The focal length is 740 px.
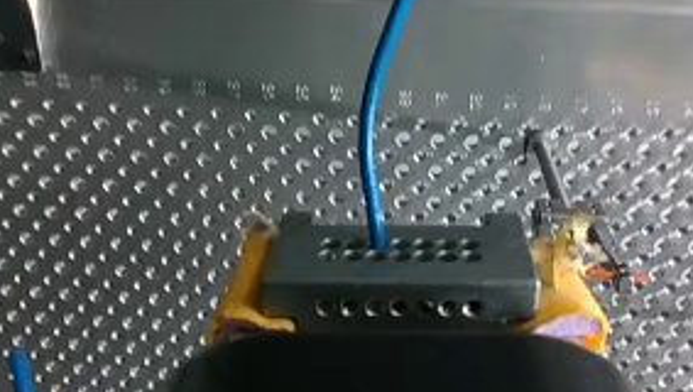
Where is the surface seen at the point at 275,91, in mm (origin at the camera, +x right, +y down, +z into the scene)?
(-41, -60, 435)

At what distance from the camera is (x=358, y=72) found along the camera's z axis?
425 millimetres

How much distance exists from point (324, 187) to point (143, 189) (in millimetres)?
113

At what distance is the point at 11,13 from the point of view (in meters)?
0.435

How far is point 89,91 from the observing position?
451 mm

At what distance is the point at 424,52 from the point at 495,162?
0.277ft

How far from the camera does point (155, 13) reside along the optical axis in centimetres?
42.8

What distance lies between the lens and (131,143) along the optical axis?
0.459 meters

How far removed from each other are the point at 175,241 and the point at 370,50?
0.579ft

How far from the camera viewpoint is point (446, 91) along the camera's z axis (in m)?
0.441

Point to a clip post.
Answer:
[564, 207]

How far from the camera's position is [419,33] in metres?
0.422

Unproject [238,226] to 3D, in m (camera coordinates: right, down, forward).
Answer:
(-0.068, 0.019, 0.472)

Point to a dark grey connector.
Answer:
[395,268]

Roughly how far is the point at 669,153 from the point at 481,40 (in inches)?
5.40

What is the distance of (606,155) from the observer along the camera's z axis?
0.448 meters

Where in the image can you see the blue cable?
(370,96)
